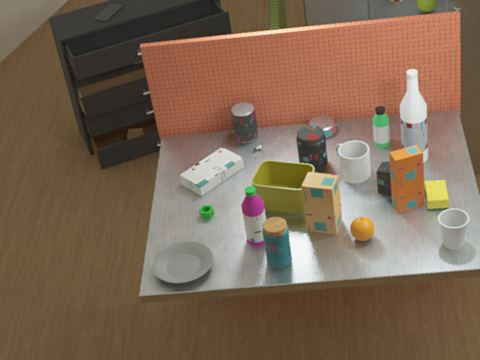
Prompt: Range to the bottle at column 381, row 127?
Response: 3.14 metres

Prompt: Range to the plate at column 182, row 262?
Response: 2.87 metres

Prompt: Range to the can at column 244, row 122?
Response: 3.24 metres

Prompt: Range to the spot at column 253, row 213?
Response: 2.82 metres

